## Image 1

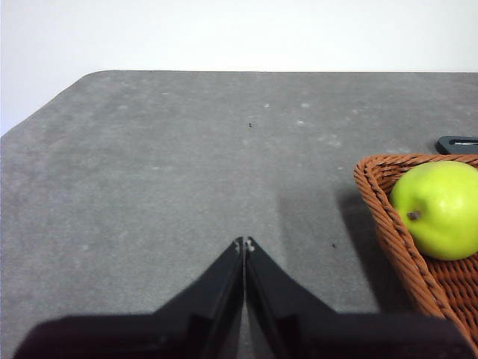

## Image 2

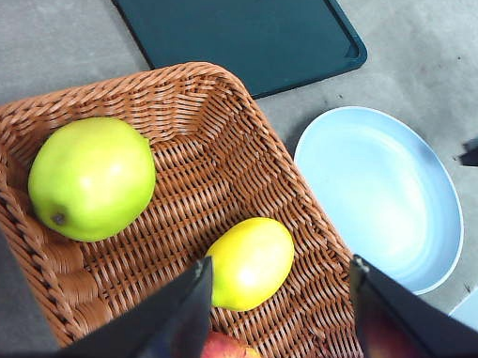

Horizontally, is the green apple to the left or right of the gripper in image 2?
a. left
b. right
a.
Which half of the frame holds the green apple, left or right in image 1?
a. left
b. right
b.
